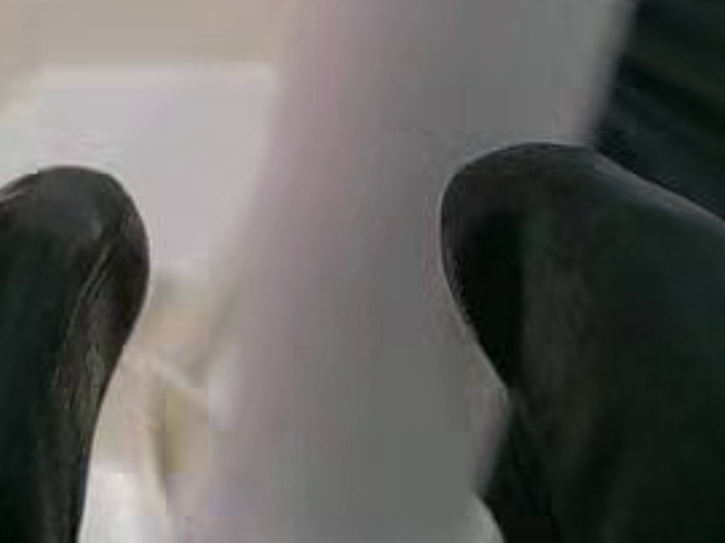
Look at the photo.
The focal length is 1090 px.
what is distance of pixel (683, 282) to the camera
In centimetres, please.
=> 7.5 centimetres
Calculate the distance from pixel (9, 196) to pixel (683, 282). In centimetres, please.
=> 5.0 centimetres
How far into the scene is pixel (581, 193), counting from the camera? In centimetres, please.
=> 8.5 centimetres
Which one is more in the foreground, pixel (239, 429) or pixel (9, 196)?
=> pixel (9, 196)
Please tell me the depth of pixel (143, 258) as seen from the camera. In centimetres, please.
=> 9.8 centimetres
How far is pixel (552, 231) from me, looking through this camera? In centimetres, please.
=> 8.3 centimetres
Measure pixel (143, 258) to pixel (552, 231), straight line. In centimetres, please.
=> 3.7 centimetres
